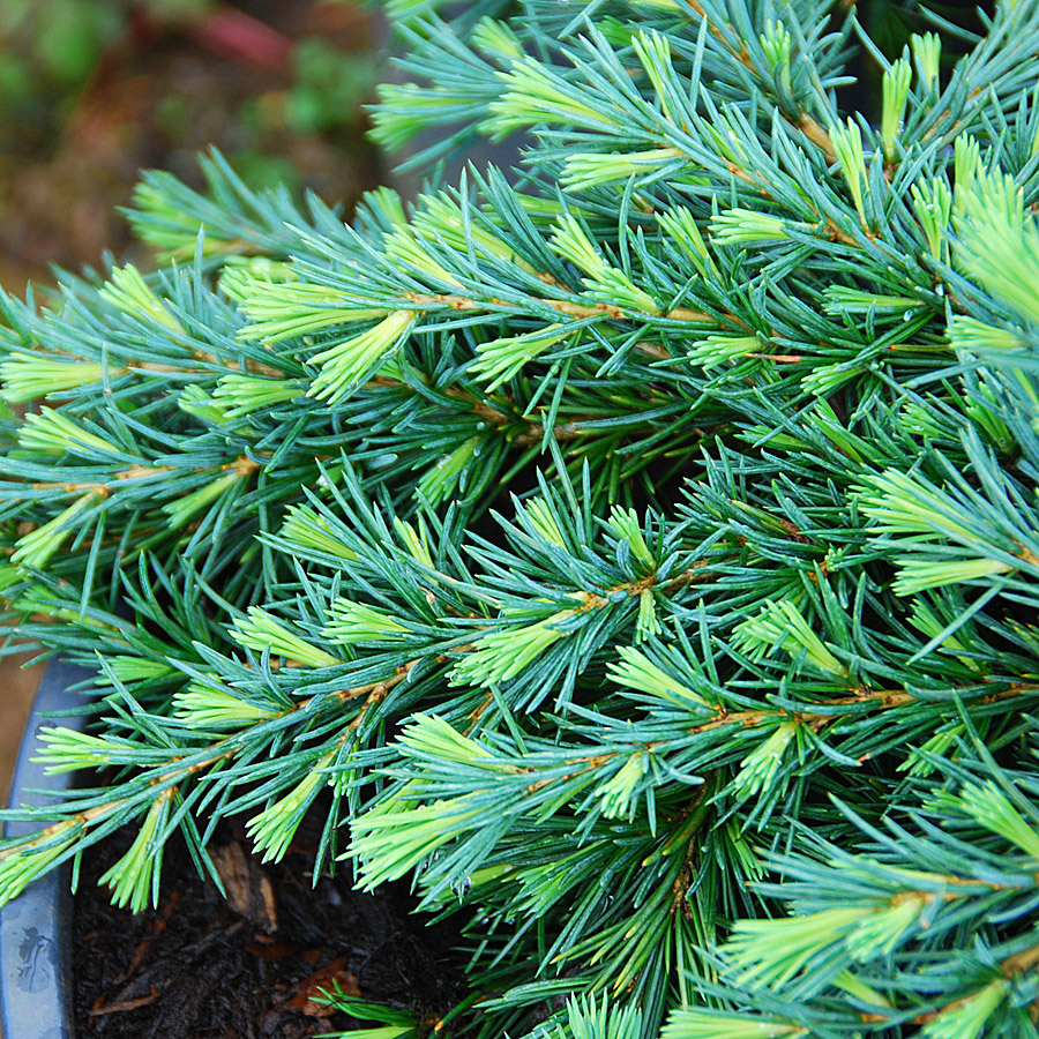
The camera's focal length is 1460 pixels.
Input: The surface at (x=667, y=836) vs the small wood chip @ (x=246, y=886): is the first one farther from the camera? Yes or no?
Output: No.
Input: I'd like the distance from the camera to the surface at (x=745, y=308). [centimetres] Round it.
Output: About 27 cm.
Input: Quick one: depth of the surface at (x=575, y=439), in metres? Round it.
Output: About 0.30 m.
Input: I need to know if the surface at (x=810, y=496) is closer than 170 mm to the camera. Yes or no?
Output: No.
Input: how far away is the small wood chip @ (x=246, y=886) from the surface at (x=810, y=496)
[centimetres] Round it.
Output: About 15 cm.
